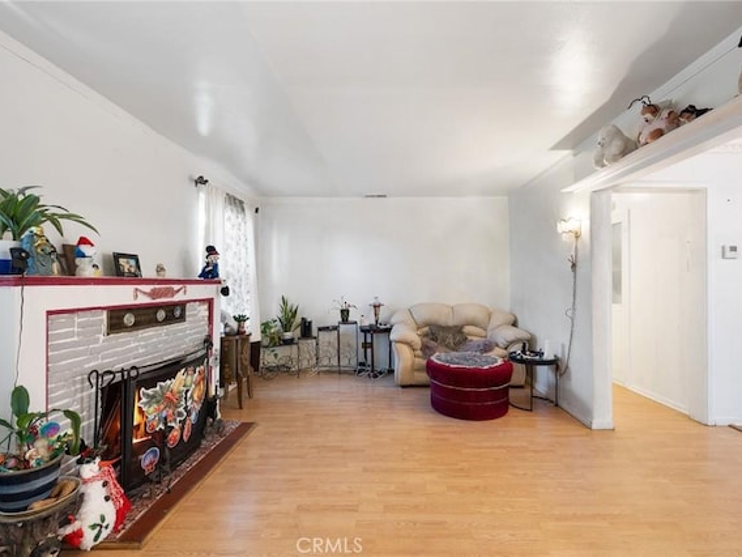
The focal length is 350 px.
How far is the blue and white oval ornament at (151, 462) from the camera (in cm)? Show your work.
Opposite edges: (156, 446), (146, 475)
Real span ≈ 19.6 cm
Apparent span = √((156 - 146)² + (475 - 446)²) = 31 px
Depth = focal length × real span / apparent span = 350 × 19.6 / 31 = 221.3 cm
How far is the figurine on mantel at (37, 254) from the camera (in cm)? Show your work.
Opposite edges: (34, 226), (44, 276)
Real span ≈ 24.9 cm
Apparent span = √((44 - 34)² + (276 - 226)²) = 51 px
Depth = focal length × real span / apparent span = 350 × 24.9 / 51 = 170.9 cm
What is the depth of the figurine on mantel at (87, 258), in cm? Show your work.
Opposite edges: (85, 235), (88, 276)
Real span ≈ 24.3 cm
Apparent span = √((88 - 85)² + (276 - 235)²) = 41 px
Depth = focal length × real span / apparent span = 350 × 24.3 / 41 = 207.4 cm
